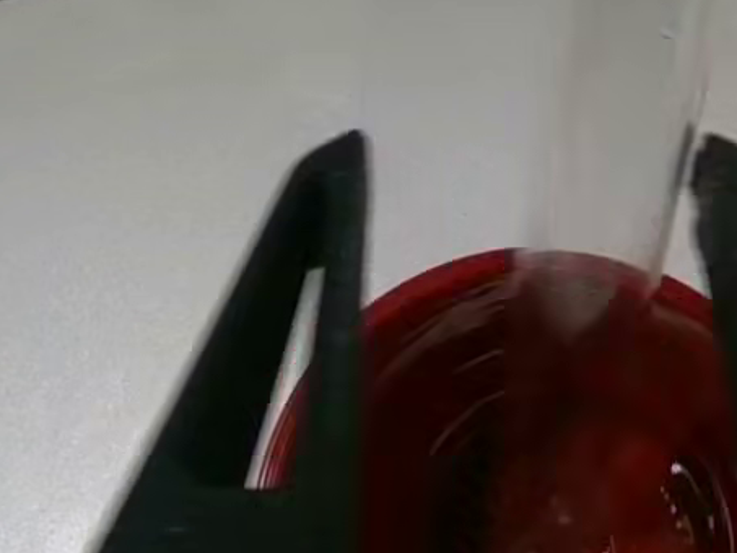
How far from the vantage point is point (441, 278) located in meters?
0.165

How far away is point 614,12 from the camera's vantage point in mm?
266

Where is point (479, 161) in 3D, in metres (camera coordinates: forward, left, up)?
(0.267, -0.029, 0.030)

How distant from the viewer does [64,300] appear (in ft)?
0.925

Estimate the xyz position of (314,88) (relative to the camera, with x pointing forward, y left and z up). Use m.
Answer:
(0.283, 0.014, 0.051)

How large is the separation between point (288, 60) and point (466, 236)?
2.86 inches

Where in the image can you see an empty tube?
[641, 13]

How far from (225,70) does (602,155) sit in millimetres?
108

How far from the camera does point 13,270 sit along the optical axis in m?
0.288

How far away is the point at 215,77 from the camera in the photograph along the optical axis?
0.292 m

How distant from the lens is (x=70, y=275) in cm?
28.4

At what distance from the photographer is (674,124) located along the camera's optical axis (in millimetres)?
253

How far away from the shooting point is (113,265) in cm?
28.2
